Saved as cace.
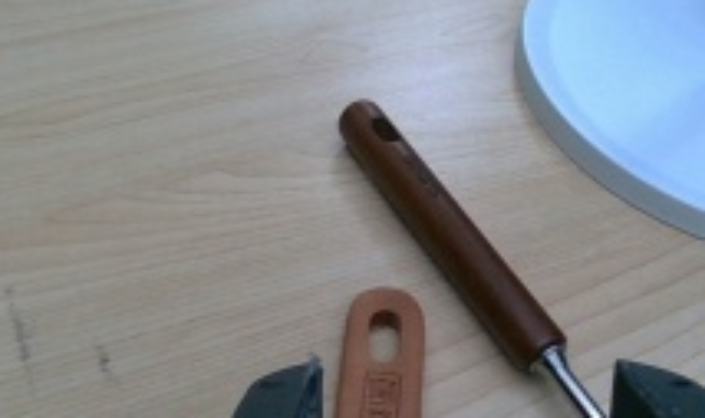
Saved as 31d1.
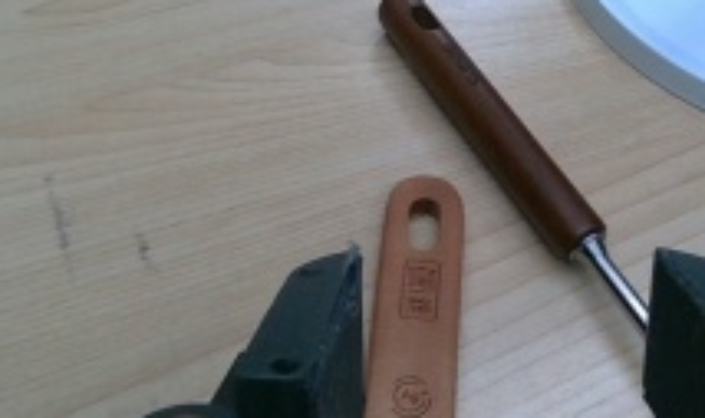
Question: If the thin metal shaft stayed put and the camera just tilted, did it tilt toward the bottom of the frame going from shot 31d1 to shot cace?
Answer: no

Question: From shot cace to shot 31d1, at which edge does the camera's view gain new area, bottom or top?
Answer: bottom

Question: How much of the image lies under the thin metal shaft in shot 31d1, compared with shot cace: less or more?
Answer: more

